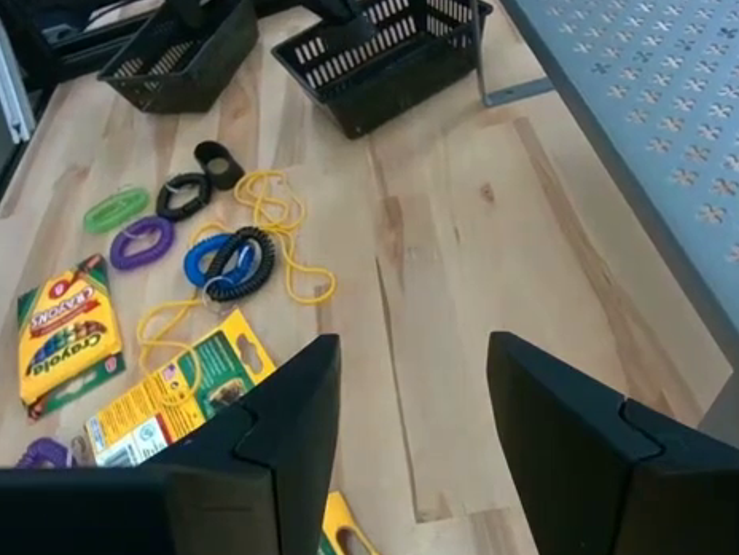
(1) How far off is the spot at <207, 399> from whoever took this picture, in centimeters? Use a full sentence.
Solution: The estimated depth of the spot at <207, 399> from the camera is 30.4 centimeters.
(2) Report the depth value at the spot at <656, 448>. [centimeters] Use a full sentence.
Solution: The estimated depth of the spot at <656, 448> from the camera is 6.2 centimeters.
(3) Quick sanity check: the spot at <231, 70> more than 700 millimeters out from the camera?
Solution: nope
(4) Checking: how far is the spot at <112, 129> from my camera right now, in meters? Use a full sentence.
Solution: Along the camera's viewing axis, the spot at <112, 129> is 0.536 meters out.
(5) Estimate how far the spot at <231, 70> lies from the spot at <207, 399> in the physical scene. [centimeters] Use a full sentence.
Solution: The spot at <207, 399> and the spot at <231, 70> are 36.5 centimeters apart.
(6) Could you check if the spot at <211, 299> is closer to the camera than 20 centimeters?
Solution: nope
